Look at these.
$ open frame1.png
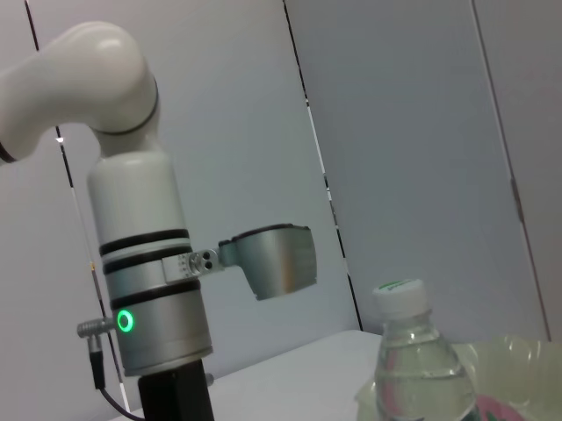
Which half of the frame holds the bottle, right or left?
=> right
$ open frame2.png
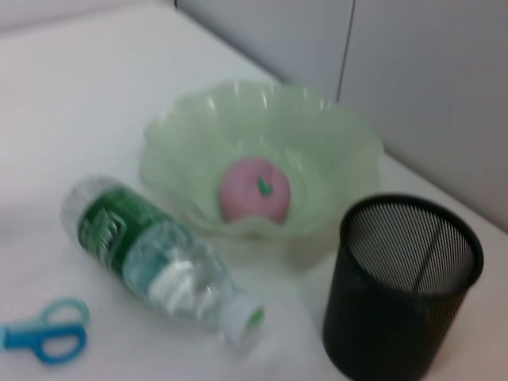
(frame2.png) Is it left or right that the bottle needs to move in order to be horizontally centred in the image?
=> right
